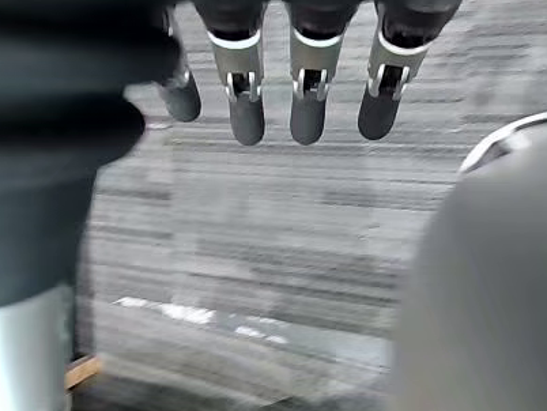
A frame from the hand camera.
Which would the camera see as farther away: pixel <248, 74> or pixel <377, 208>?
pixel <377, 208>
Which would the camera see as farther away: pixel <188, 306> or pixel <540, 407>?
pixel <188, 306>
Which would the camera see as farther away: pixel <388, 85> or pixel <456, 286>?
pixel <456, 286>
